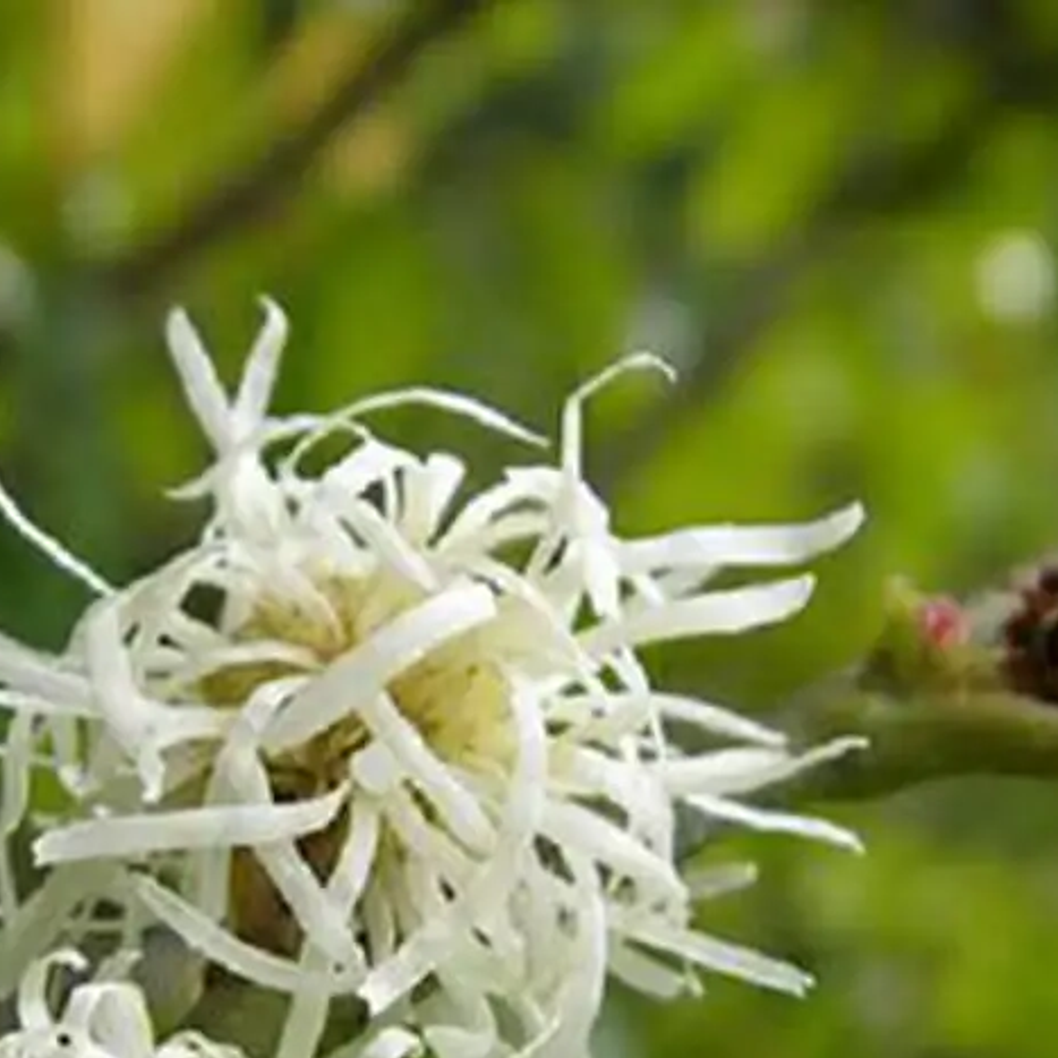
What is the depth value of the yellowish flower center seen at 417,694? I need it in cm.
14.2
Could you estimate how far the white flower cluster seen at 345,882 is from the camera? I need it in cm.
13.5
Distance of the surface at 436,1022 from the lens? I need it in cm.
13.9
